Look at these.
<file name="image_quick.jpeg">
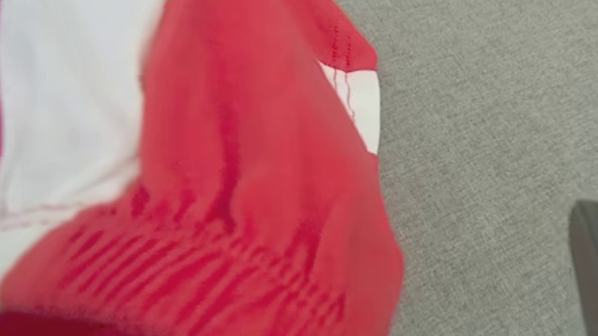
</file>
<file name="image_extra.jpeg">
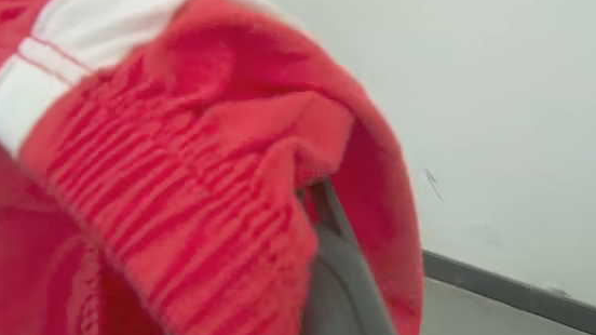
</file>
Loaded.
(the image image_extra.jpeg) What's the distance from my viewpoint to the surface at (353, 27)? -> around 797 mm
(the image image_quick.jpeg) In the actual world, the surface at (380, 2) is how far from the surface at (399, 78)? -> around 46 mm
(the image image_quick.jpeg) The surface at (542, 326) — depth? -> around 167 mm
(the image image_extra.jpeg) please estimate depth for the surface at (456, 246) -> around 857 mm
